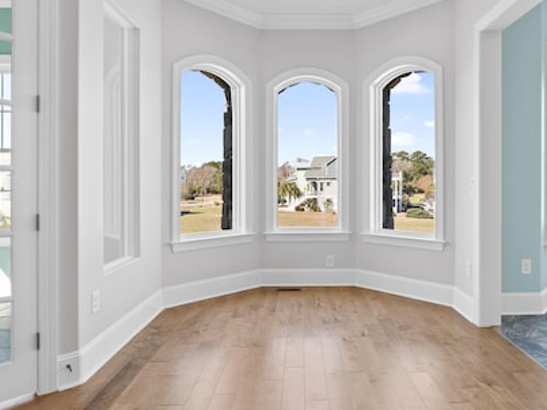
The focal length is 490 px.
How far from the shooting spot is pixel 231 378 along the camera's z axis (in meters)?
2.92

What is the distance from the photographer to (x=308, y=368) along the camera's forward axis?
304cm

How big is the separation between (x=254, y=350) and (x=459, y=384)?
134cm

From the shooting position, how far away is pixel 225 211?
207 inches

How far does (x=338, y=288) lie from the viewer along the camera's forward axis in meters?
5.22

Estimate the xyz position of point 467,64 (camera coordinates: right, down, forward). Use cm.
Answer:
(165, -119, 401)

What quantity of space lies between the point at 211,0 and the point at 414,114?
2.31m

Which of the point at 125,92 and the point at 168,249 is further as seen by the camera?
the point at 168,249

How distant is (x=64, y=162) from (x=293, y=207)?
298 cm

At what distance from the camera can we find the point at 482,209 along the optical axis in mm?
3780

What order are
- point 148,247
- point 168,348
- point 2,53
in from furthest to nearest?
point 148,247, point 168,348, point 2,53

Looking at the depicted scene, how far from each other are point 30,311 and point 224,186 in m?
2.73

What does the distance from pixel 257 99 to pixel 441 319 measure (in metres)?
2.88

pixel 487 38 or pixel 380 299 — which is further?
pixel 380 299

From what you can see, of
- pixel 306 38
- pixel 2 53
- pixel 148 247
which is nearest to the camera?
pixel 2 53

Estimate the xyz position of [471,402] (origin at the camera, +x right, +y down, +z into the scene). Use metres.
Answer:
(1.03, 1.02, 2.51)

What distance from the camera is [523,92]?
401 cm

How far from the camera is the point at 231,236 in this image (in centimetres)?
510

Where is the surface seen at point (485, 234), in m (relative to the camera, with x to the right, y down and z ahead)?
(1.68, 0.23, 3.79)

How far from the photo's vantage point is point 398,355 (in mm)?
3233

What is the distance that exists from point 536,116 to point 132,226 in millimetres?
3486

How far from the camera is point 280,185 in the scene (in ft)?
17.8

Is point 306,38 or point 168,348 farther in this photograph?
point 306,38
